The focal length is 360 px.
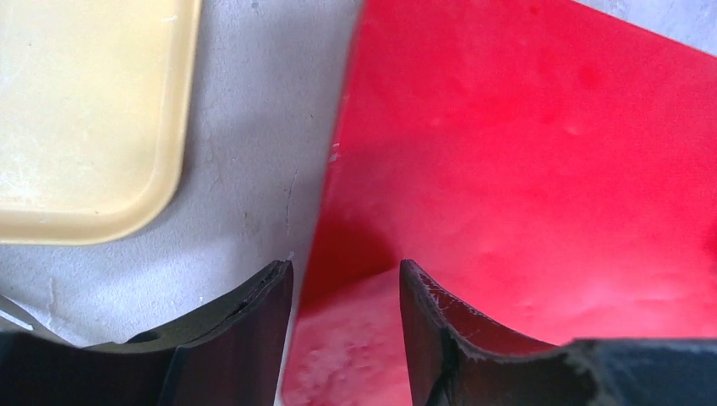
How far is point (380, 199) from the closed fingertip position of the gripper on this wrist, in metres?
0.046

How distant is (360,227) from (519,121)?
0.096 meters

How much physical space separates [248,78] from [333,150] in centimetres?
5.3

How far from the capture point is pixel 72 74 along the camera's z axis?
0.449 ft

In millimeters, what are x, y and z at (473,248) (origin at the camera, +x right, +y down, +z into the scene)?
(57, 22, 190)

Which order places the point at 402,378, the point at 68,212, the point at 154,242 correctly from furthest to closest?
the point at 402,378 → the point at 154,242 → the point at 68,212

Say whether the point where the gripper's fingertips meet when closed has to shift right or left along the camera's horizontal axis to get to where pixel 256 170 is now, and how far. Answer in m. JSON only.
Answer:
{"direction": "left", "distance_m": 0.046}

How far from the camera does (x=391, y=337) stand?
0.197 meters

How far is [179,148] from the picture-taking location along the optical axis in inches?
6.05

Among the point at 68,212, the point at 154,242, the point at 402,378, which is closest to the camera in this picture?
the point at 68,212

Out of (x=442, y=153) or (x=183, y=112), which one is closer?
(x=183, y=112)

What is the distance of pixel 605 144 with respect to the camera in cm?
18.9

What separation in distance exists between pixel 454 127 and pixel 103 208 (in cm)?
16.1

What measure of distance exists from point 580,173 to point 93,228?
233 mm

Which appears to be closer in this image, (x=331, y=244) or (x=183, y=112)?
(x=183, y=112)

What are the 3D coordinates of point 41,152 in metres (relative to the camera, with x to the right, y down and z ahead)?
(-0.123, -0.021, 0.137)

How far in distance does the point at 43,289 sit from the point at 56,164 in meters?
0.053

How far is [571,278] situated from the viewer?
203mm

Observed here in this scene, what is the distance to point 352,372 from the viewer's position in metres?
0.200

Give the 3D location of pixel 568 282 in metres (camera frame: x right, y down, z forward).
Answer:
(0.115, 0.043, 0.203)

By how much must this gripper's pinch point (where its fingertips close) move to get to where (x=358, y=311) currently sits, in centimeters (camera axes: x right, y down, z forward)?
(0.5, 3.0, 4.3)

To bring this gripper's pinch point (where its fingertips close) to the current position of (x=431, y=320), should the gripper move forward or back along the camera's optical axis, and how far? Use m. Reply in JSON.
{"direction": "back", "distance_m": 0.062}

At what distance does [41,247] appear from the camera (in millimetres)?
145

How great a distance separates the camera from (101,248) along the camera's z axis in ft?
0.511

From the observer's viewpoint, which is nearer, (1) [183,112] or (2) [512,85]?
(1) [183,112]

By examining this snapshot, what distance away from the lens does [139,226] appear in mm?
151

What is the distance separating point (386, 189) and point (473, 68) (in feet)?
0.233
